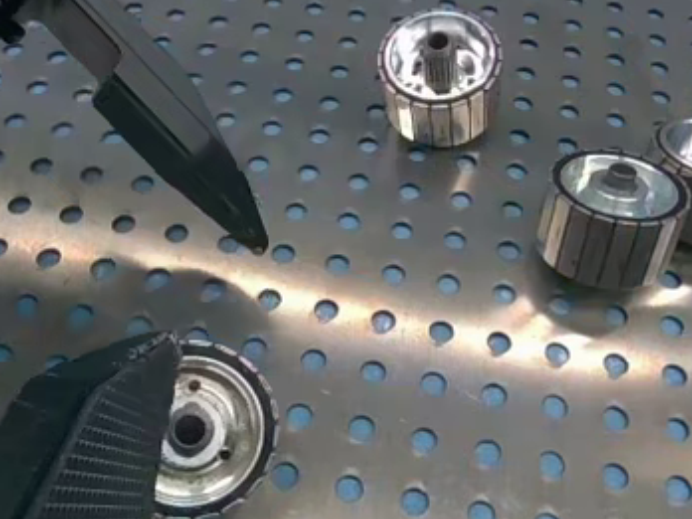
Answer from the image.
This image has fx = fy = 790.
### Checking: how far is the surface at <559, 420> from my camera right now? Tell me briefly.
Roughly 0.195 meters from the viewpoint.

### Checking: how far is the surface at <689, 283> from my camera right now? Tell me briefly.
Roughly 0.224 meters from the viewpoint.

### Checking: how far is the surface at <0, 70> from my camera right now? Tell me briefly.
Roughly 0.258 meters from the viewpoint.

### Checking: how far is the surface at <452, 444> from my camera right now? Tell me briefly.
Roughly 0.190 meters from the viewpoint.

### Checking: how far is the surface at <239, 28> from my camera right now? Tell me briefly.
Roughly 0.276 meters from the viewpoint.

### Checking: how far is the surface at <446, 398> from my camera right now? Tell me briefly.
Roughly 0.197 meters from the viewpoint.

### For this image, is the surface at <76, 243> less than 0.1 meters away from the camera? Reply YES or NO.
NO

